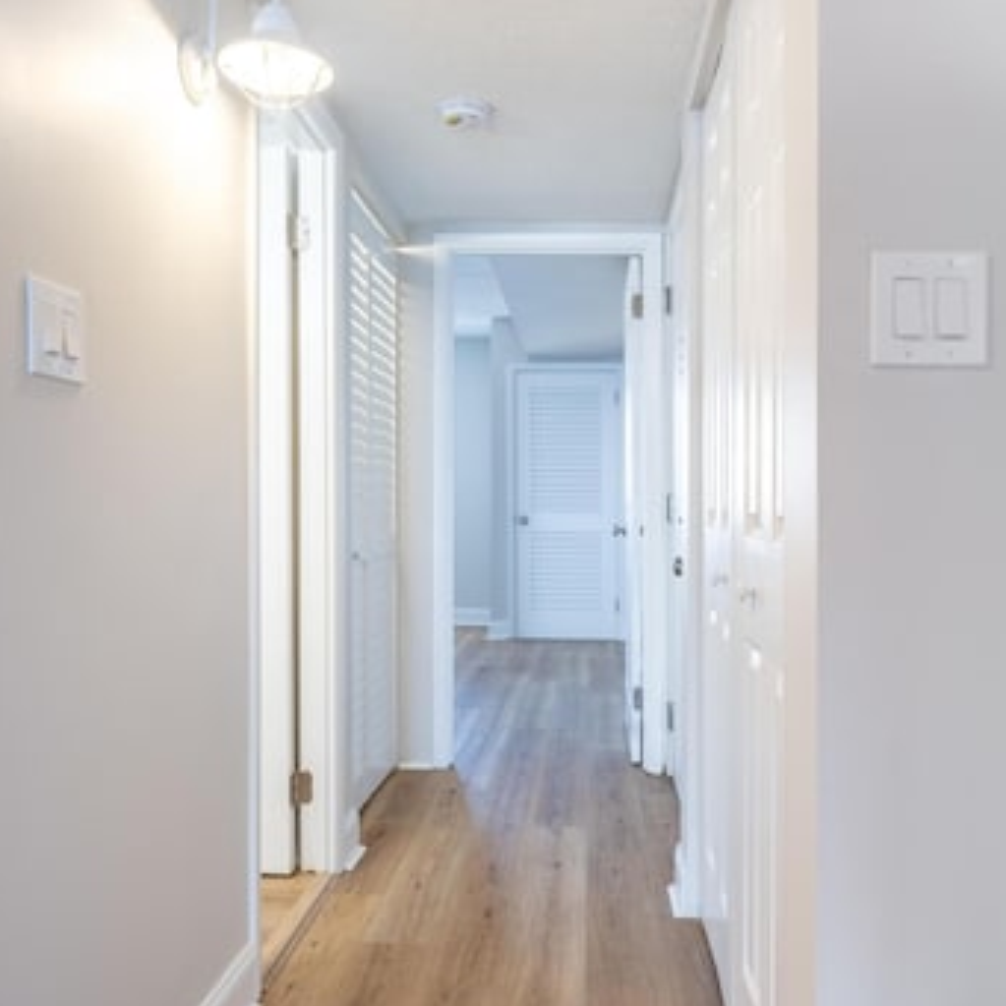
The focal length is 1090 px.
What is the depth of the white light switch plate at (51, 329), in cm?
139.0
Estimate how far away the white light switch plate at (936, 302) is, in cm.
115.7
